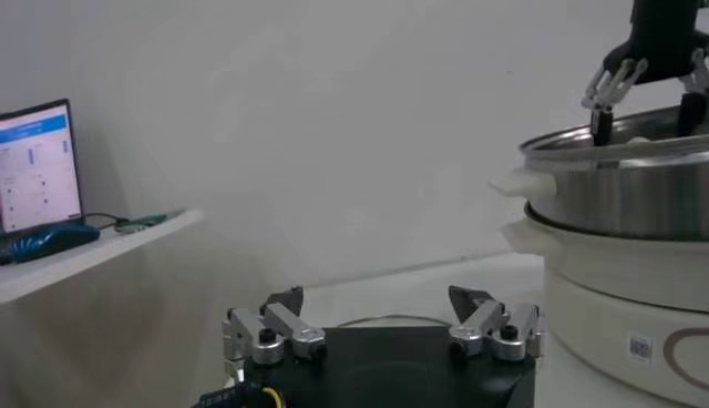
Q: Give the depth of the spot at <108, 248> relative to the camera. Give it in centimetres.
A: Close to 43.4 cm.
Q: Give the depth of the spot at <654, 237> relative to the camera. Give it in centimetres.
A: Close to 26.7 cm.
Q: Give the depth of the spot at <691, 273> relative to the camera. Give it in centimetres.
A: Close to 26.0 cm.
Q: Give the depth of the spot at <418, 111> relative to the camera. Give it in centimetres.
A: Close to 65.6 cm.
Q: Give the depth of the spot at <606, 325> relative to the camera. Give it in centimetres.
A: Close to 31.7 cm.
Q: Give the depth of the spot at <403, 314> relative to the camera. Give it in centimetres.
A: Close to 54.8 cm.
